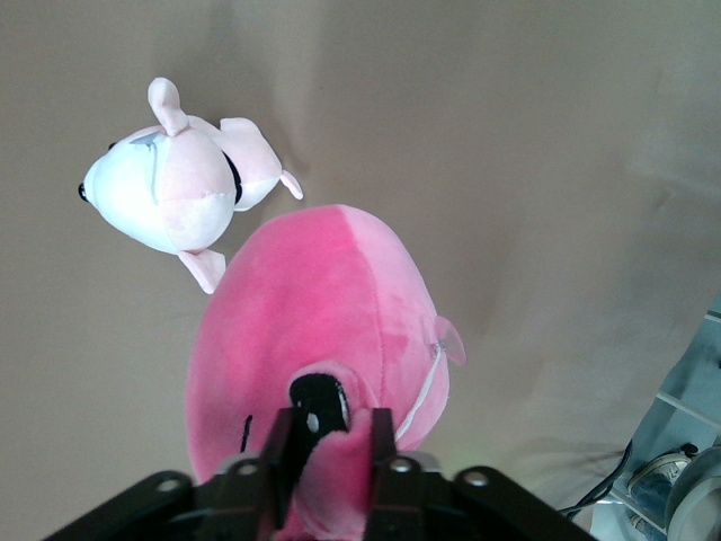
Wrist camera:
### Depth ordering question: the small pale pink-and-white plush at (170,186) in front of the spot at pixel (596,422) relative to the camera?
Yes.

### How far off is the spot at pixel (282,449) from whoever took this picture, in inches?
About 5.2 inches.

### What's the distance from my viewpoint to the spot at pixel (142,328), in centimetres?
About 54.7 centimetres.

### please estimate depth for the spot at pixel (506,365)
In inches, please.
About 25.7 inches.

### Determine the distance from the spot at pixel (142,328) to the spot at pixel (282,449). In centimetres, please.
About 48.7 centimetres.

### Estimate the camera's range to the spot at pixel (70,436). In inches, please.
About 23.4 inches.

